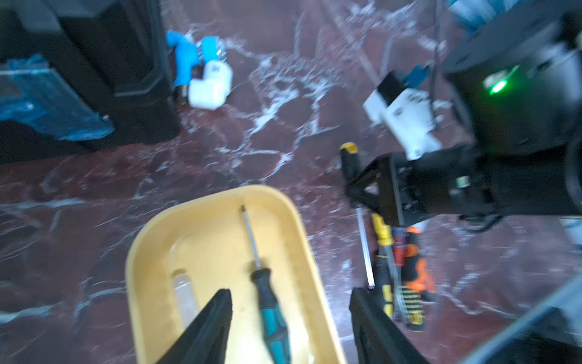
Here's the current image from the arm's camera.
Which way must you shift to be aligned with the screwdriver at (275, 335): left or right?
Left
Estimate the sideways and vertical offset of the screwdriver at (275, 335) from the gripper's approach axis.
Left by 0.6 in / down by 6.1 in
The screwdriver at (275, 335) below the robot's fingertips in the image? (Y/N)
Y
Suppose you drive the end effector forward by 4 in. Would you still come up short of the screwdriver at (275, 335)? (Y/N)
N
